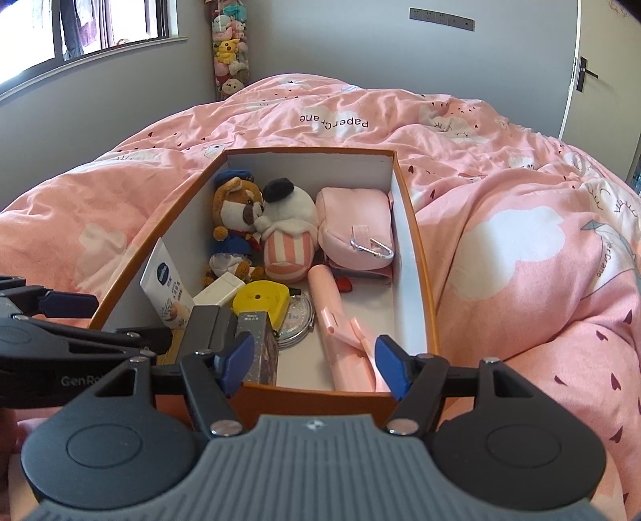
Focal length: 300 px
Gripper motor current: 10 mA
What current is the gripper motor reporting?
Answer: 10 mA
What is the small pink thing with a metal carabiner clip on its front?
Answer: It looks like a small pink zip pouch or case.
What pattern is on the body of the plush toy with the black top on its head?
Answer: Pink and white stripes
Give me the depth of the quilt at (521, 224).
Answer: About 24.1 centimetres.
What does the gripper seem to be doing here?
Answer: Reaching toward a box of small items
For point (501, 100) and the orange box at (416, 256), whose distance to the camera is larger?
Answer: Point (501, 100) is the farther one.
